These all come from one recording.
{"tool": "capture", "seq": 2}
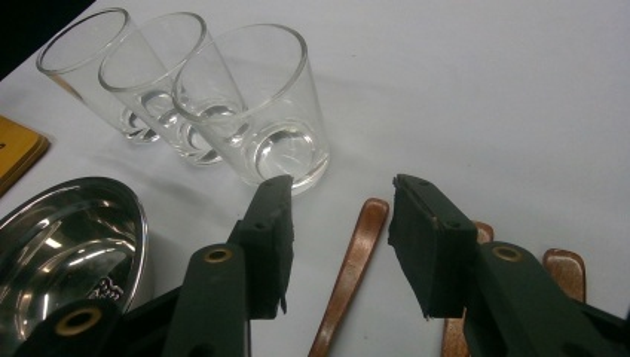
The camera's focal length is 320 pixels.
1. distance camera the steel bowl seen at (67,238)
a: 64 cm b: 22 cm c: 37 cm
b
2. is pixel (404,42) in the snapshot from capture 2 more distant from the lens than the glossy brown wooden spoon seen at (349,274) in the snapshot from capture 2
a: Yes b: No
a
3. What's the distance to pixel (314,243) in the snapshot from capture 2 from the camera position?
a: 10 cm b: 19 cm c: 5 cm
b
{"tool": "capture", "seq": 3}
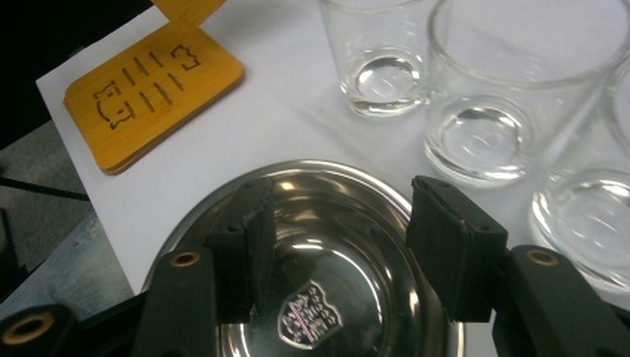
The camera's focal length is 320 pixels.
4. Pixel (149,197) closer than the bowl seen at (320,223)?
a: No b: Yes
a
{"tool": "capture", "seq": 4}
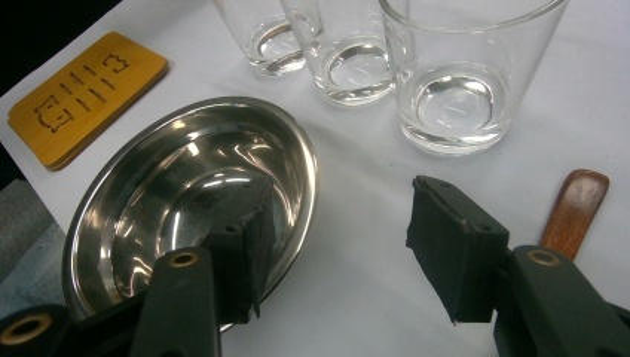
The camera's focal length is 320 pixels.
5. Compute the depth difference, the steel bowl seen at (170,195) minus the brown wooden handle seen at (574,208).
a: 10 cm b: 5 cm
b
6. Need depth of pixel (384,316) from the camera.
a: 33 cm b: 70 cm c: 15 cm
c
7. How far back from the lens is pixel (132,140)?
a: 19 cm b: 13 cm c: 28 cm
a
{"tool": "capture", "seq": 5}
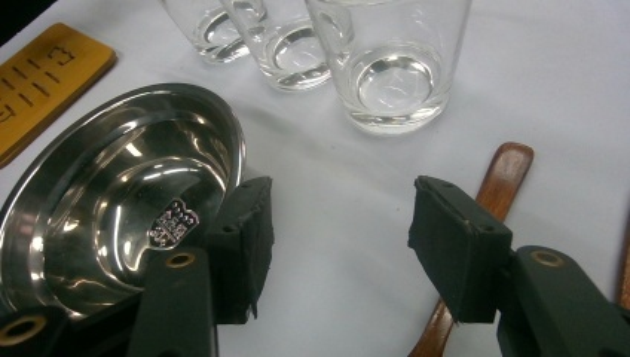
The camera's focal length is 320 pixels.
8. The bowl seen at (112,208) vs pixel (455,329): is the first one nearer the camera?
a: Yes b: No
b
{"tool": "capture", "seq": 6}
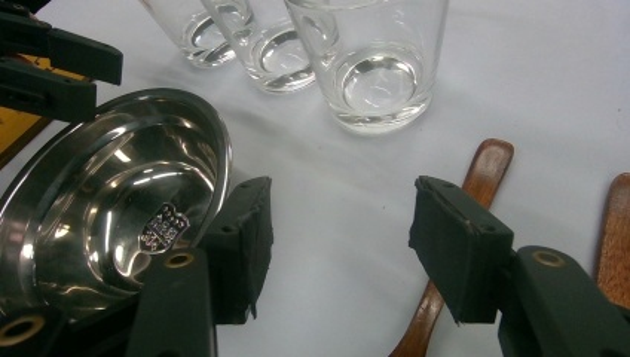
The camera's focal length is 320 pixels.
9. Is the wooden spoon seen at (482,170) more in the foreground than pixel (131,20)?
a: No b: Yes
b
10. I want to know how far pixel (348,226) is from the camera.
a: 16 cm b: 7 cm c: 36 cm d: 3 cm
a
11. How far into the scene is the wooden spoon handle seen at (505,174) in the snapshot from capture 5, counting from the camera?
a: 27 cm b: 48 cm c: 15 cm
c
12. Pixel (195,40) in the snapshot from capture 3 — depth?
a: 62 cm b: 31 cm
b
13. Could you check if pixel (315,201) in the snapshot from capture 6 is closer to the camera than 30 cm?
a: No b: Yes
b
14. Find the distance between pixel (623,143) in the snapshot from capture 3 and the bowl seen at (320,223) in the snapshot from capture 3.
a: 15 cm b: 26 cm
a
